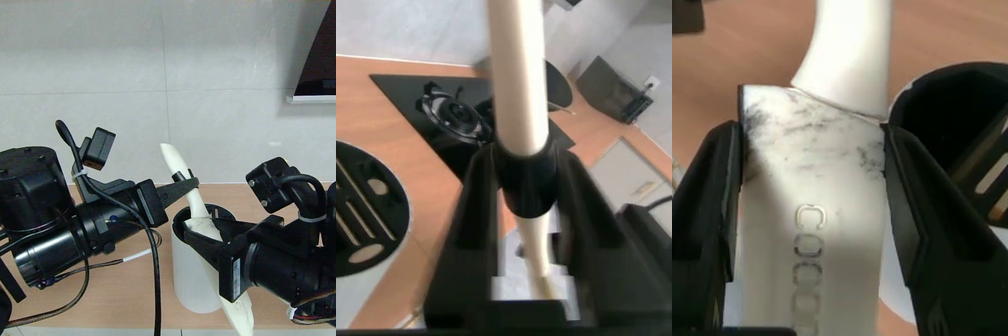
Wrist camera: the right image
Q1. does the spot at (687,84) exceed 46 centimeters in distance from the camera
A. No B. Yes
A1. B

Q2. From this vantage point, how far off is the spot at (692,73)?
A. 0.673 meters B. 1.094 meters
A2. A

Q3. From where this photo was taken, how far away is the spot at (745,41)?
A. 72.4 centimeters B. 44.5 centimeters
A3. A

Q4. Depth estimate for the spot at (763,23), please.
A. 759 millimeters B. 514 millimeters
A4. A

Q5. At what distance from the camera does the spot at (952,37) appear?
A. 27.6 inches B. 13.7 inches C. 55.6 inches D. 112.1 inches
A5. A

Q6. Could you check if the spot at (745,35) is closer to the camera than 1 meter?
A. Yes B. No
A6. A

